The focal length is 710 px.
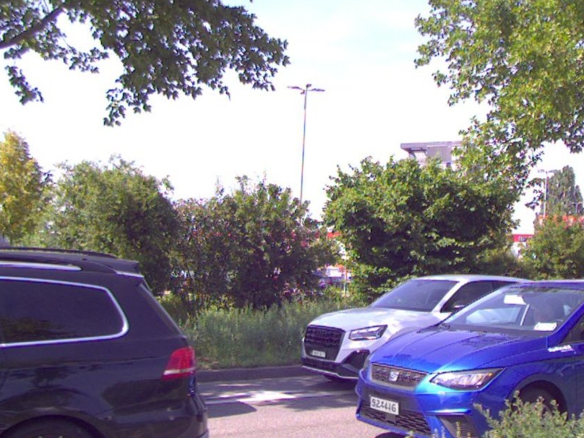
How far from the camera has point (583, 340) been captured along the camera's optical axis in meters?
5.72

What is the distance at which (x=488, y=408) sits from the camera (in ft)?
16.9

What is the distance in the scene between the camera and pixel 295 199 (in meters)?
21.0

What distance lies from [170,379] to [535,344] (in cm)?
296

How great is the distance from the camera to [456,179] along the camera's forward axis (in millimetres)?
22839

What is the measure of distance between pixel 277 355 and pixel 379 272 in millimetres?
11848

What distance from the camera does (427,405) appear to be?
5.26 m

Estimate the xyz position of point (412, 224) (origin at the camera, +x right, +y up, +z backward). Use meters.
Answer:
(3.58, -0.17, -21.12)

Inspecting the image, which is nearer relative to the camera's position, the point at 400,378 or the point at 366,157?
the point at 400,378

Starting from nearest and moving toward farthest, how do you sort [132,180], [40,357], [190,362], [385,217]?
[40,357]
[190,362]
[132,180]
[385,217]

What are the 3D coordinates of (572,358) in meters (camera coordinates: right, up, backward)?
(2.28, -1.09, -5.66)

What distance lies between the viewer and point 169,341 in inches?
162

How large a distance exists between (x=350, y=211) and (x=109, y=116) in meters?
10.7

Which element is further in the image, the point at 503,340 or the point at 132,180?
the point at 132,180

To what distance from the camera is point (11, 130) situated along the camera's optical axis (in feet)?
81.8

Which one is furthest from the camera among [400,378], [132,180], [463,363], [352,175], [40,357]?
[352,175]

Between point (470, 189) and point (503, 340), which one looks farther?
point (470, 189)

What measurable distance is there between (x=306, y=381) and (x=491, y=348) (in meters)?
4.66

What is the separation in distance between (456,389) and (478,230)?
20347mm

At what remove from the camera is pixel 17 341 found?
3697mm

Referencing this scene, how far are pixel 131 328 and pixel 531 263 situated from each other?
25218 mm

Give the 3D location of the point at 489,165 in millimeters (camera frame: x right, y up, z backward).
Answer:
(5954, 1547, -21397)

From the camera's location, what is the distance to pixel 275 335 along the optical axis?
11820mm
